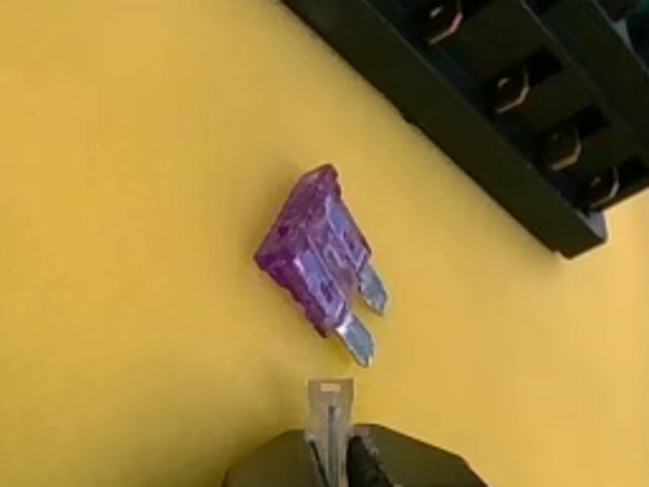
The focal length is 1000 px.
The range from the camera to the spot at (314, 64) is one hundred thirty-seven millimetres.
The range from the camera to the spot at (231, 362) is ninety-seven millimetres.
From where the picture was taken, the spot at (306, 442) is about ninety-three millimetres away.
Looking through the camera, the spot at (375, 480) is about eighty-eight millimetres away.
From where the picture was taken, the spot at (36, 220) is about eighty-four millimetres away.
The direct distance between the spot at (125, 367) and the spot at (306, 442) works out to nineteen millimetres.
